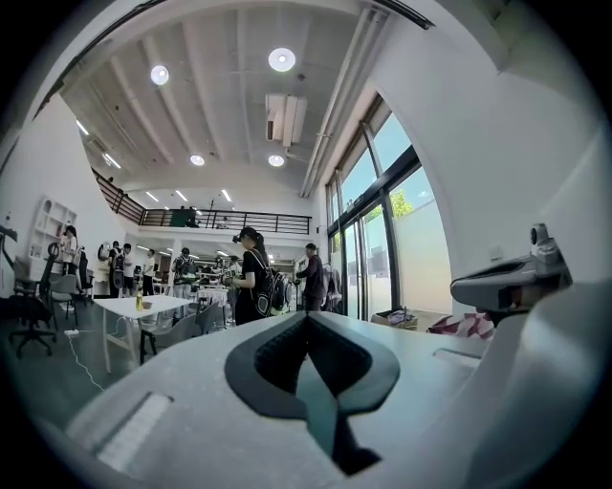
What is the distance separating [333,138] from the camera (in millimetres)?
3546

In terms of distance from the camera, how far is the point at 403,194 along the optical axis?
1.790 m

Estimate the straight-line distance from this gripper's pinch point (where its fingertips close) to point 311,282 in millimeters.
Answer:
2272

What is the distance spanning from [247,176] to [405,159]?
17.923 feet

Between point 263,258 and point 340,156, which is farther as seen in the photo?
point 340,156

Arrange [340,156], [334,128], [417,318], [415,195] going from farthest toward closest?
[340,156] > [334,128] > [415,195] > [417,318]

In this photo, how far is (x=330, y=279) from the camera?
11.227 feet

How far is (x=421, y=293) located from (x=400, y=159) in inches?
70.77

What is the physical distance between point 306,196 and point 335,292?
4193 millimetres

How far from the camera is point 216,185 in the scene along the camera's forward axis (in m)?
4.868

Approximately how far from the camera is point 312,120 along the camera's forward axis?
3.529 m

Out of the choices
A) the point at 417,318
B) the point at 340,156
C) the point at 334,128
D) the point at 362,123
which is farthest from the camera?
the point at 340,156

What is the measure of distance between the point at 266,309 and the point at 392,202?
7.339ft

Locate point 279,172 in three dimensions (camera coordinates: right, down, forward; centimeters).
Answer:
(-110.1, -296.8, 566.9)

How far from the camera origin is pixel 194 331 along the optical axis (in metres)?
1.203

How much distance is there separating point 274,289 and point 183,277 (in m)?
2.906

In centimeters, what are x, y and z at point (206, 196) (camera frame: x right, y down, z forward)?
(-393.2, -183.9, 489.6)

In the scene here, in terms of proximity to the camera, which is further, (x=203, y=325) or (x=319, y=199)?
(x=319, y=199)

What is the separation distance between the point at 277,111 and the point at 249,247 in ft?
13.377

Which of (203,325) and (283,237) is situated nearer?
(203,325)

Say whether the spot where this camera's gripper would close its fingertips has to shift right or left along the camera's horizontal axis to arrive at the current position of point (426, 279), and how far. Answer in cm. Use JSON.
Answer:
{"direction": "right", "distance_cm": 136.0}

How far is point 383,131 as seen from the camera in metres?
2.040

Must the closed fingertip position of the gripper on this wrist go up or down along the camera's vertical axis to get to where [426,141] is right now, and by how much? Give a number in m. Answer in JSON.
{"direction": "up", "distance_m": 1.058}

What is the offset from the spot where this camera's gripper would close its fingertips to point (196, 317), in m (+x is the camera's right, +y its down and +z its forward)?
(-1.197, 0.763, 1.138)

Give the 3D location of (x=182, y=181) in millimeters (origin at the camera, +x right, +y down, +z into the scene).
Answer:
(-4823, -2381, 4373)

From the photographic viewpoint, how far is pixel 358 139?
10.024 ft

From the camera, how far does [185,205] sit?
4.698 m
